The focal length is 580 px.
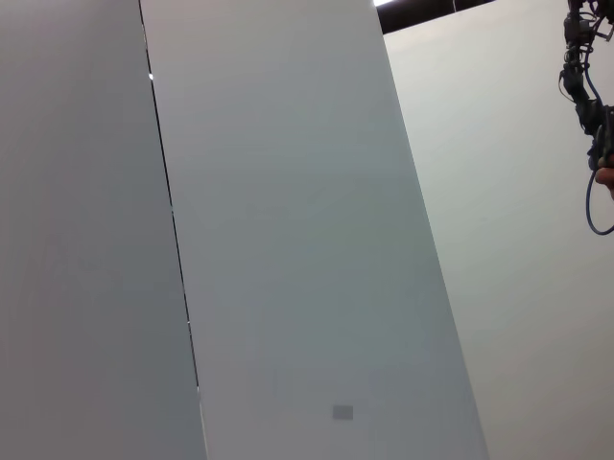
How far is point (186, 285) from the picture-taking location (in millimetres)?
872

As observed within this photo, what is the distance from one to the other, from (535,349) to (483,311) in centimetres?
26.0

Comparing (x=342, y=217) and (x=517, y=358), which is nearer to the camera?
(x=342, y=217)

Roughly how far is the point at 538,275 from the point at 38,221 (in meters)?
2.204

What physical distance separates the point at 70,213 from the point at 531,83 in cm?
249.4

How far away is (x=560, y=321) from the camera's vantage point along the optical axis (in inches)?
96.70

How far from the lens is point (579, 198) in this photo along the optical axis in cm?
250.5

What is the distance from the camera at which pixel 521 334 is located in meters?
2.524

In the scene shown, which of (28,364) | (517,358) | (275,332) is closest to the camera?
(28,364)

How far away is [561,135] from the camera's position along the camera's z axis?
261.8cm

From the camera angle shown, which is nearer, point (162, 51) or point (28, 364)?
point (28, 364)

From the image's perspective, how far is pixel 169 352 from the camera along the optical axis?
83.3 centimetres

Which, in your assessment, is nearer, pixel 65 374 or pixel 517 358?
pixel 65 374

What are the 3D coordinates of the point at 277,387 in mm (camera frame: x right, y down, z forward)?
(-34, 229, 865)

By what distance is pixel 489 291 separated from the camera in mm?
2610

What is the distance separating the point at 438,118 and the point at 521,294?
965 millimetres

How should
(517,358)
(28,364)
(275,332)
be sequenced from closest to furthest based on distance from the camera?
(28,364) → (275,332) → (517,358)

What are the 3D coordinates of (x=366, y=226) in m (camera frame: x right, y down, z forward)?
(0.105, -0.010, 0.934)

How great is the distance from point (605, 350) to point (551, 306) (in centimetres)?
26.1

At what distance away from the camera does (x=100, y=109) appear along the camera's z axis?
0.883 m

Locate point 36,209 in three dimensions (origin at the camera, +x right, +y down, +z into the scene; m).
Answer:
(-0.366, -0.032, 0.819)

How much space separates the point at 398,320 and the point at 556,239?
186.2 centimetres

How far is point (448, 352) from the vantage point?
0.910 metres
